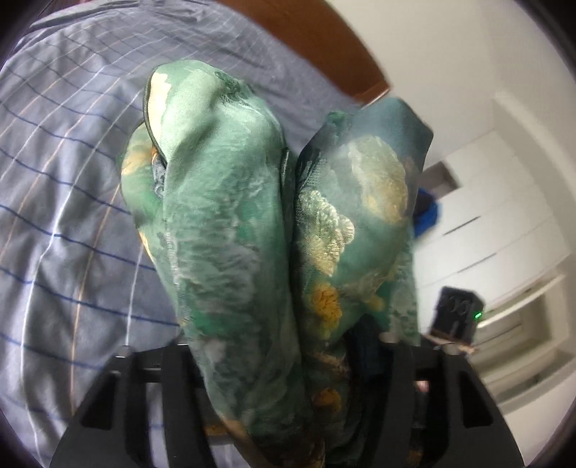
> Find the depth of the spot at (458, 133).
Depth: 70.2in.
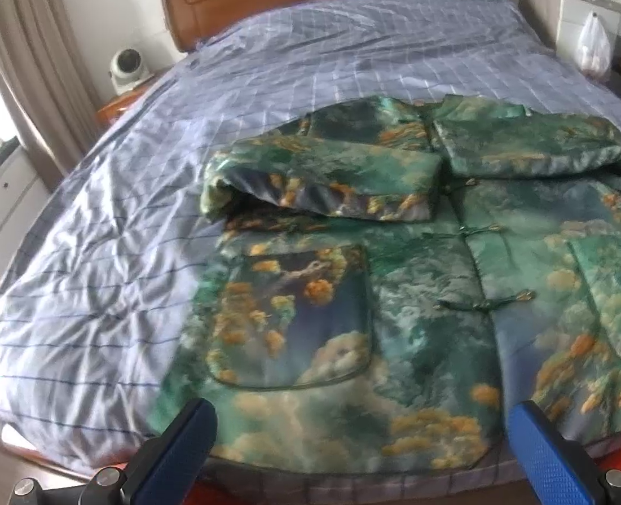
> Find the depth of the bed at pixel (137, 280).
Depth: 16.4in.
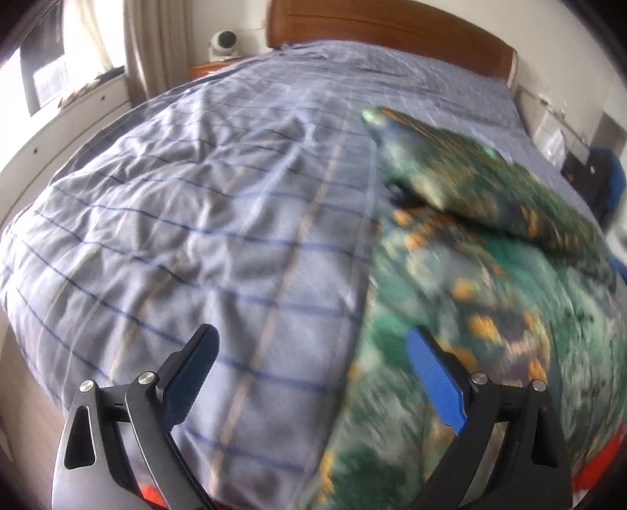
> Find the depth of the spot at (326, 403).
Depth: 4.7in.
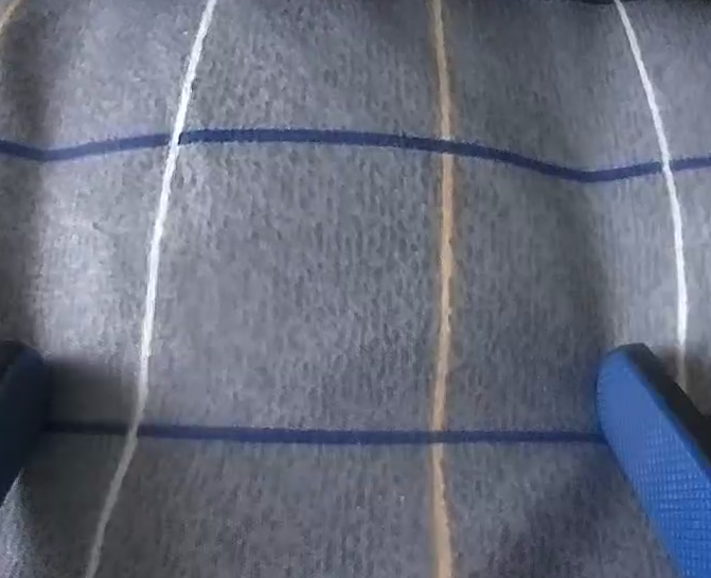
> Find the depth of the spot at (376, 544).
Depth: 3.5in.
